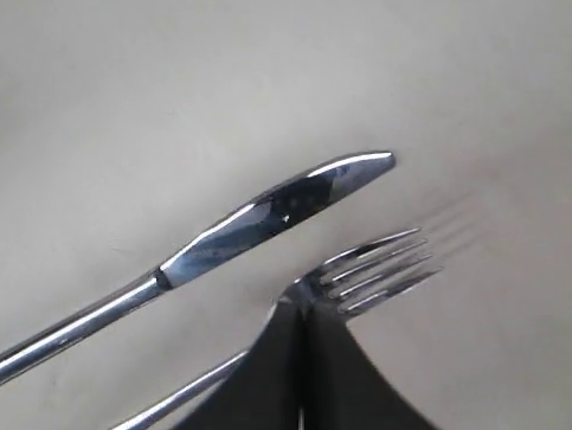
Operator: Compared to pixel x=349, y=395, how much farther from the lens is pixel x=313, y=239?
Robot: 149 millimeters, approximately.
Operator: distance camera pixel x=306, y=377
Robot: The depth is 97 millimeters.
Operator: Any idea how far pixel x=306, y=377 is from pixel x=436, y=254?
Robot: Estimated: 146 millimeters.
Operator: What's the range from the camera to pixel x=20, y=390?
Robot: Depth: 235 millimeters.
